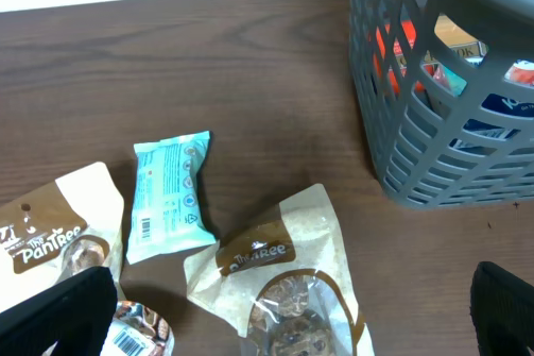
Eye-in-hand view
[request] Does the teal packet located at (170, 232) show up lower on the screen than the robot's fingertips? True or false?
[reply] False.
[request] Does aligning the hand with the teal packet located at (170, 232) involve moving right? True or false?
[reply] false
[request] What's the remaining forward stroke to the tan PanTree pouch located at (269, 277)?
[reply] The gripper's remaining advance to be level with the tan PanTree pouch located at (269, 277) is 0.143 meters.
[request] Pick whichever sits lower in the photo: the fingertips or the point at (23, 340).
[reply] The point at (23, 340) is lower in the photo.
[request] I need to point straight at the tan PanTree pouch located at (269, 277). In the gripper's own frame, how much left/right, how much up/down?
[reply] Aligning the claw with the tan PanTree pouch located at (269, 277) in the tool frame takes 0.006 meters to the left and 0.136 meters down.
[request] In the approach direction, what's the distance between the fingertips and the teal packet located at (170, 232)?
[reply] Looking down the gripper's axis, the fingertips are behind the teal packet located at (170, 232) by 0.191 meters.
